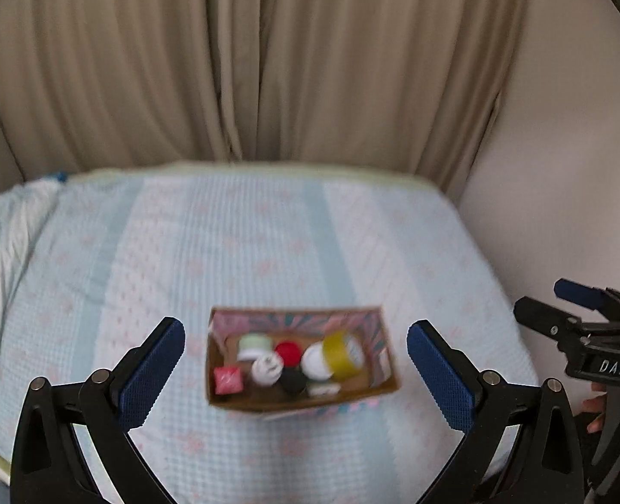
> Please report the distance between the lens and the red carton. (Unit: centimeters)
About 36cm.
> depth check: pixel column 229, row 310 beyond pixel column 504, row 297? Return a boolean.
false
